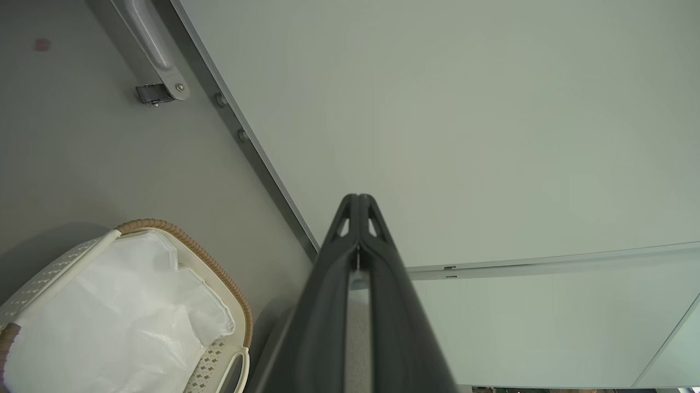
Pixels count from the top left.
Seen from the camera, the basket at 216,267 lies at a depth of 16.4 inches.
Seen from the camera, the spot at pixel 489,66 lies at a depth of 18.9 inches.
Seen from the camera, the spot at pixel 634,23 lies at a depth of 15.4 inches.
Seen from the camera, the spot at pixel 588,377 lies at a depth of 45.3 inches.
Seen from the camera, the spot at pixel 257,359 lies at a depth of 25.0 inches.
